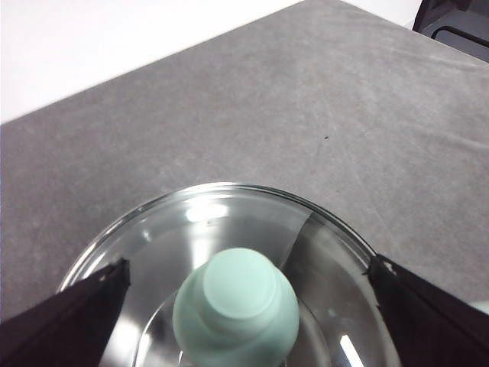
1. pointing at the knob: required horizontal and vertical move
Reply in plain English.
Correction is 0.5 centimeters to the left and 1.1 centimeters down.
